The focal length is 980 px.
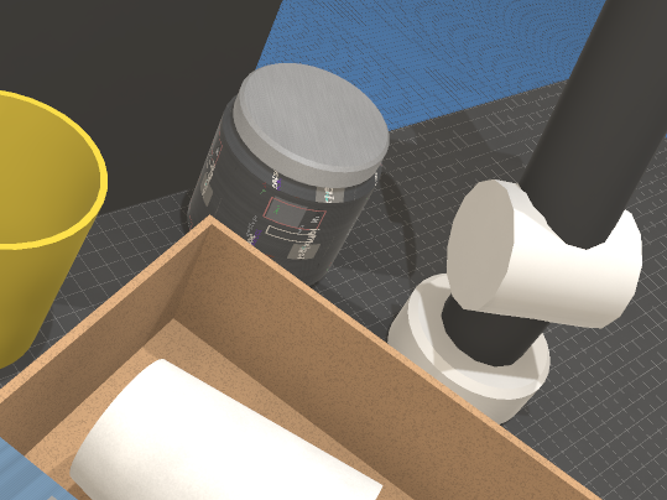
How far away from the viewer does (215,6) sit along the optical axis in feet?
3.432

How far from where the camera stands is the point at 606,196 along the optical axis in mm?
445

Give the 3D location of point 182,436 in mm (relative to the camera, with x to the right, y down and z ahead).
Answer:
(-57, 70, 362)

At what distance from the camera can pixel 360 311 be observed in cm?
55.3

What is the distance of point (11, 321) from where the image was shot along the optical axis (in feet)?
1.334

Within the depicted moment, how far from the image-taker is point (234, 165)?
1.597ft

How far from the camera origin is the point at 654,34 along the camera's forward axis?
409 mm

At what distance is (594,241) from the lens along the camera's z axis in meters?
0.459

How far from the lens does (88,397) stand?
0.446m

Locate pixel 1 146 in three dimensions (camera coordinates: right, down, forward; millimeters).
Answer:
(-148, -46, 430)

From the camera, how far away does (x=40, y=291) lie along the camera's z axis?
1.311 ft

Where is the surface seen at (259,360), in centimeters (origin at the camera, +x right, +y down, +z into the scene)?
(-3.7, 5.5, 48.0)
